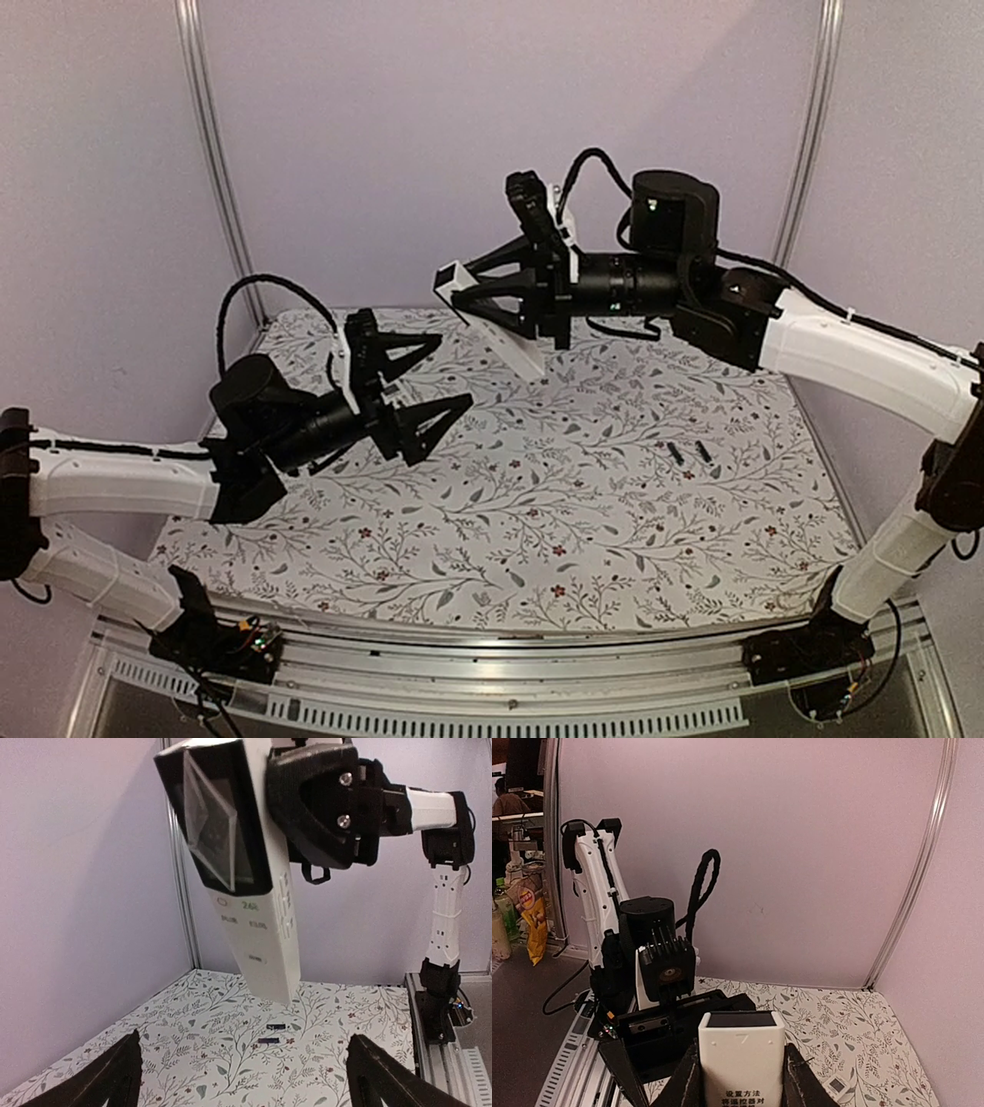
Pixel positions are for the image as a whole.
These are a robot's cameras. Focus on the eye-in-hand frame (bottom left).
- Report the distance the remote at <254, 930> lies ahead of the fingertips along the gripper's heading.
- 3 cm
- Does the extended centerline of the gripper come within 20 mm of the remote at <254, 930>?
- No
